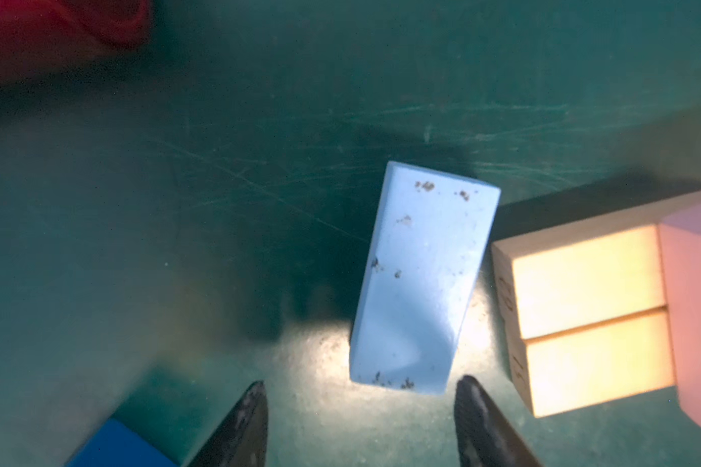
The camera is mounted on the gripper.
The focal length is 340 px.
<question>If you had to move the light-blue block @ (435, 212) by hand to line it up with the gripper, which sideways direction in the image would you move it?</question>
<answer>left</answer>
<question>Up or down: which image direction moves the gripper away from the light-blue block @ (435, 212)?</question>
<answer>down</answer>
